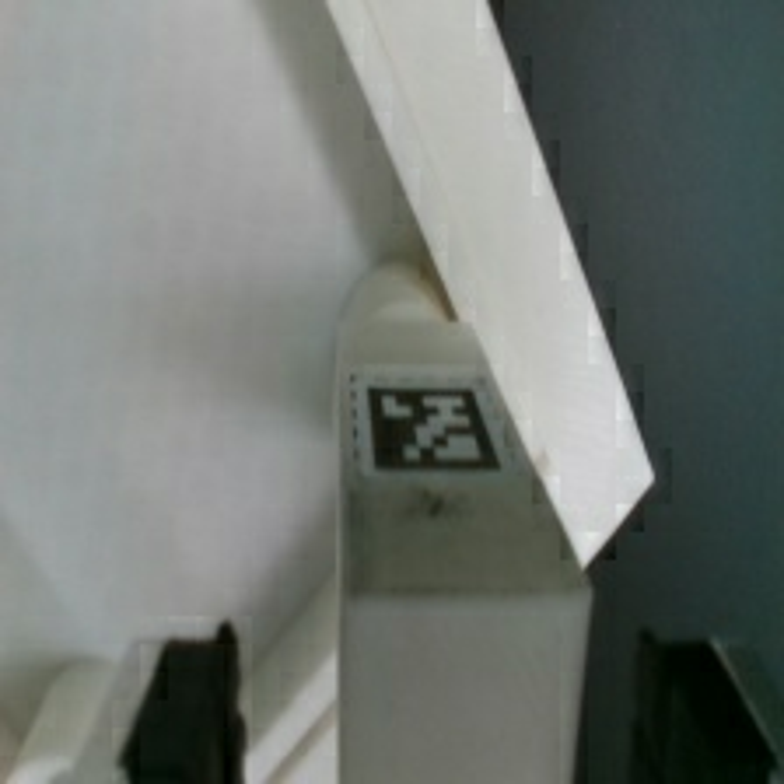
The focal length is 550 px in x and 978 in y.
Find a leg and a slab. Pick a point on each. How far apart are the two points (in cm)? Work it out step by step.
Leg: at (449, 526), depth ≈ 7.5 cm
Slab: at (159, 281), depth ≈ 14.6 cm
Gap in the image plane ≈ 7.5 cm
Depth gap = 14.6 - 7.5 = 7.1 cm
Total distance = √(gap in the image plane² + depth gap²) = √(7.5² + 7.1²) = 10.3 cm
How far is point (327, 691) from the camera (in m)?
0.14
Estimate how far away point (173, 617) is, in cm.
16.5
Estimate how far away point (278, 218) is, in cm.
14.5
